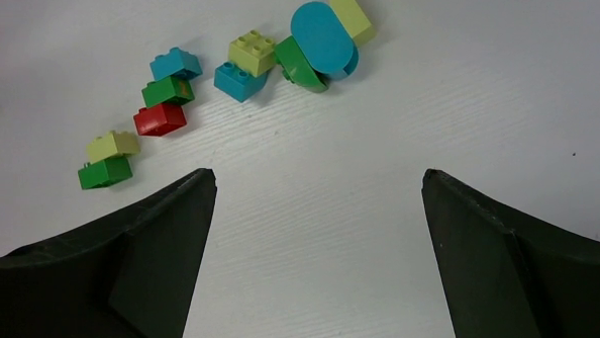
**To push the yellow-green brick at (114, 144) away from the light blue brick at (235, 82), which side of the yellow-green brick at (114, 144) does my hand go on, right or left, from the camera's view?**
right

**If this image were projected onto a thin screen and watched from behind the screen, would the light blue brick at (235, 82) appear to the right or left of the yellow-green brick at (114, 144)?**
left

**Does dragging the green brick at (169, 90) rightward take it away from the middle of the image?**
no

